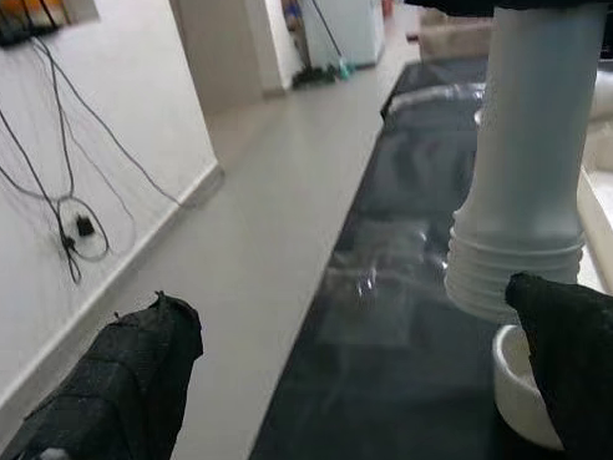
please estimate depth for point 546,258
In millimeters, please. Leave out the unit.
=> 160
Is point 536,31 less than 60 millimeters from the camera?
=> No
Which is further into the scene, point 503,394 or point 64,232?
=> point 64,232
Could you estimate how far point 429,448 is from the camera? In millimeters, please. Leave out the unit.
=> 212
